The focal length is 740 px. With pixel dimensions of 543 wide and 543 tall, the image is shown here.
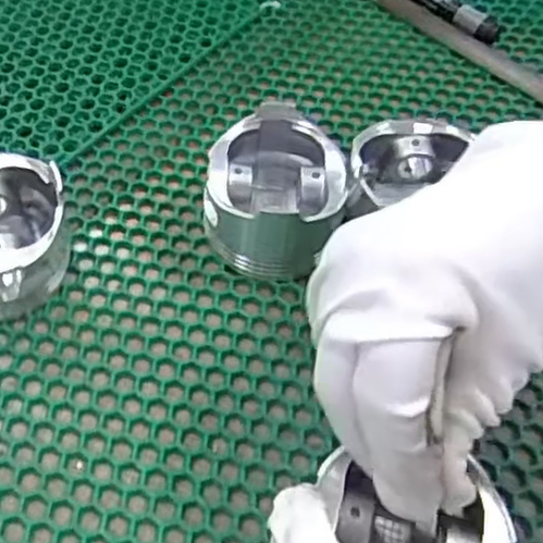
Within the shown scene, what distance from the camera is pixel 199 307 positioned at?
1.250 ft

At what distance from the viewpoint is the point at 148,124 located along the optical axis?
44.2 centimetres

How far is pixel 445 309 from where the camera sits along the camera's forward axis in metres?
0.248

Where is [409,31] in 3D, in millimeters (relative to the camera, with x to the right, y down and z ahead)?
(95, -168, 511)

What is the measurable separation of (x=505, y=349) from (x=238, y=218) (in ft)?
0.451

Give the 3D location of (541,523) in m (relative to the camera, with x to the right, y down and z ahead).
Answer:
(0.108, 0.100, 0.341)

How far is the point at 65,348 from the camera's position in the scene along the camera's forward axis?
1.190ft

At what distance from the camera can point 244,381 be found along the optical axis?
14.28 inches

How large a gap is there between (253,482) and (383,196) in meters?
0.167

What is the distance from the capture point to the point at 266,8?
50.7cm

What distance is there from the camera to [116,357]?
0.362 meters

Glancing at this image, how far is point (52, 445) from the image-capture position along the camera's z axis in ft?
1.106

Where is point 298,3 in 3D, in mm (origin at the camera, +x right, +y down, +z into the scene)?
(19, -193, 518)

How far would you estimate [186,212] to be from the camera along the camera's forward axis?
1.354 ft
